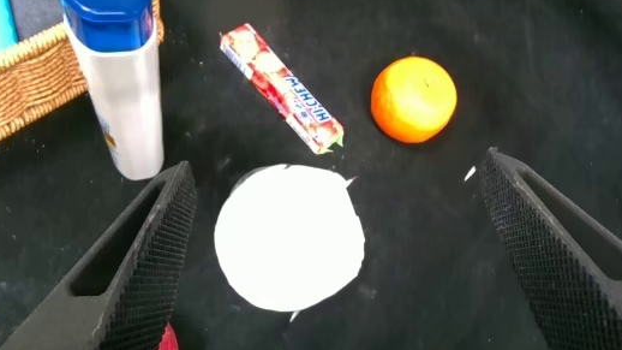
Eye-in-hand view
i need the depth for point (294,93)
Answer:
32.3 centimeters.
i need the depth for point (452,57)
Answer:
42.6 centimeters.
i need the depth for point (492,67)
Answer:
44.1 centimeters.
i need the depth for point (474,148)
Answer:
39.0 centimeters.
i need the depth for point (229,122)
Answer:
31.5 centimeters.
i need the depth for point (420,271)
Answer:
32.2 centimeters.
